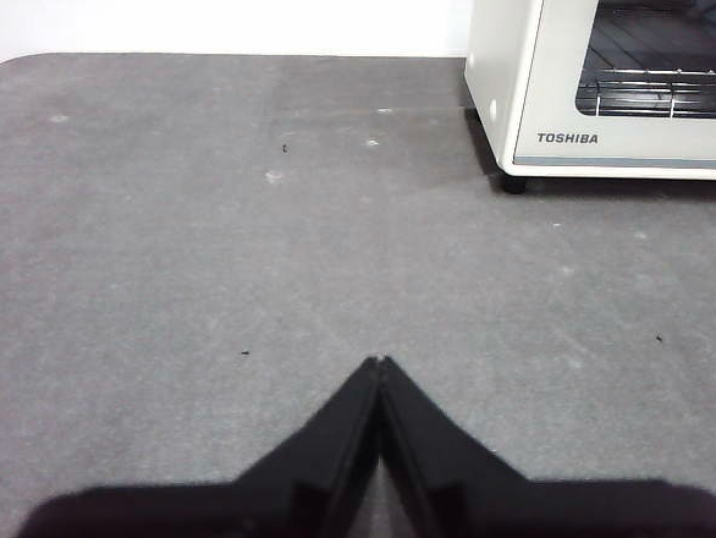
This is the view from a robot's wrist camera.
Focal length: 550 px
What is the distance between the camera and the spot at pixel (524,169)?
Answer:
Approximately 38.0 cm.
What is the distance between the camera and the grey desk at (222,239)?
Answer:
Approximately 36.0 cm.
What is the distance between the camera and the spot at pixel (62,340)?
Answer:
Approximately 28.6 cm.
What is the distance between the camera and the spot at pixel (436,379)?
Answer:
Approximately 26.7 cm.
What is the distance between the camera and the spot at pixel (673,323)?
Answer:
Approximately 30.1 cm.
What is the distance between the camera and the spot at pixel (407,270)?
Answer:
Approximately 33.6 cm.
